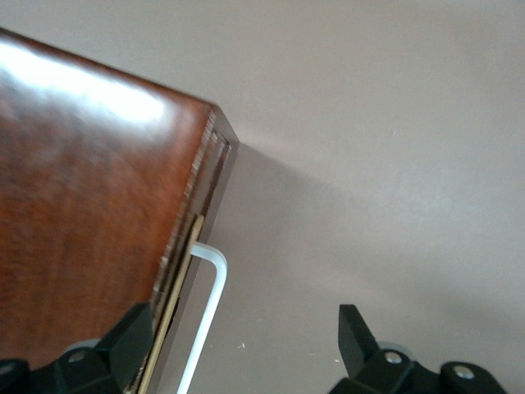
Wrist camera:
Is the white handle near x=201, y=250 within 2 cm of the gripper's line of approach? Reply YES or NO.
NO
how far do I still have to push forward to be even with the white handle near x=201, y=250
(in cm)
6.6 cm
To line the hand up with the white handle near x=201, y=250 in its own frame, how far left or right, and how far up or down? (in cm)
left: 3.6 cm, up: 2.0 cm
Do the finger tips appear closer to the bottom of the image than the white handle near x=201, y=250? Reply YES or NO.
YES
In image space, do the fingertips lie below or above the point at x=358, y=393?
above
